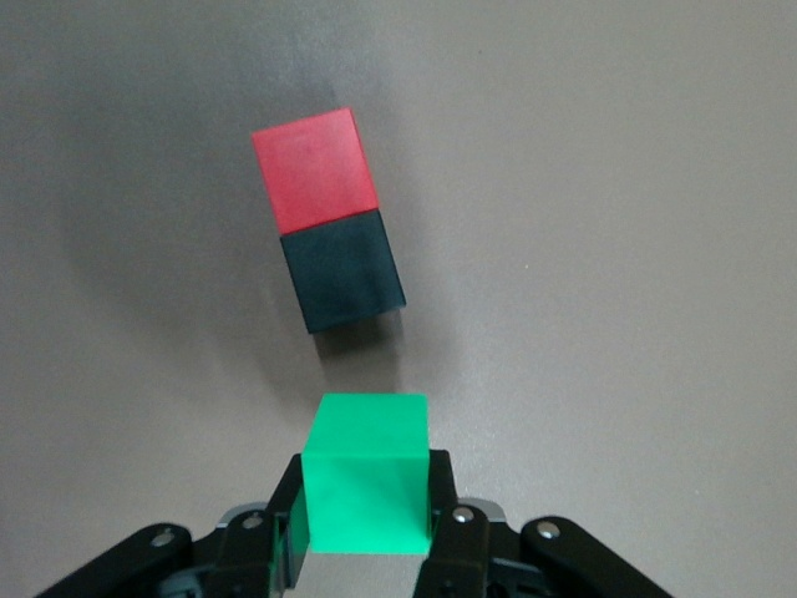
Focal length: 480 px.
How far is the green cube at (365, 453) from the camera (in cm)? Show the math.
Real span: about 4.7 cm
Edge pixels: (365, 394), (365, 552)
Span in pixels = 552 - 394 = 158 px
Distance from the camera = focal length * real span / span in pixels = 480 * 4.7 / 158 = 14.3 cm
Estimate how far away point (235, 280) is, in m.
0.193
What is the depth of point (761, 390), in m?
0.215
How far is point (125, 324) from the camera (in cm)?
19.1
